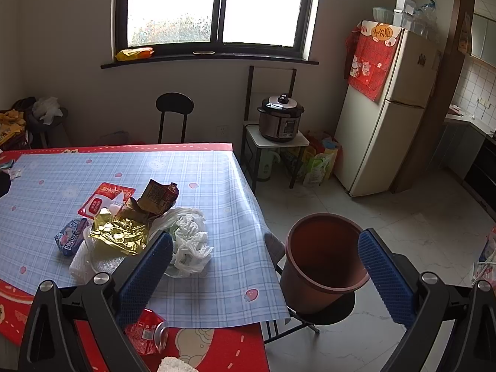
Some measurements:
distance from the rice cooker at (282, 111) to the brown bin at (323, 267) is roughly 95.8 cm
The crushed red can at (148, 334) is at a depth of 28.0 cm.
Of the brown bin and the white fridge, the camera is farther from the white fridge.
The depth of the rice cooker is 137.9 cm.
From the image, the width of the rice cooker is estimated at 27.2 cm.
